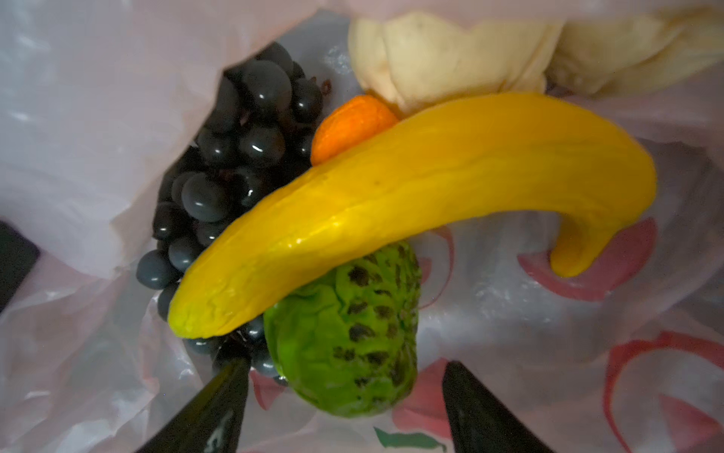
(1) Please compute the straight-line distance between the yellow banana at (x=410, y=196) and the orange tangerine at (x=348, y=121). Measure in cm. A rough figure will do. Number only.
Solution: 4
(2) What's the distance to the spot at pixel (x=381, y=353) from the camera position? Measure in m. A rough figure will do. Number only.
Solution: 0.09
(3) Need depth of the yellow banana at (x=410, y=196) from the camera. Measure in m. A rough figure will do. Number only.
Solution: 0.06
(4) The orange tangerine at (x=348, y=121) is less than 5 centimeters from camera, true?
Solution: no
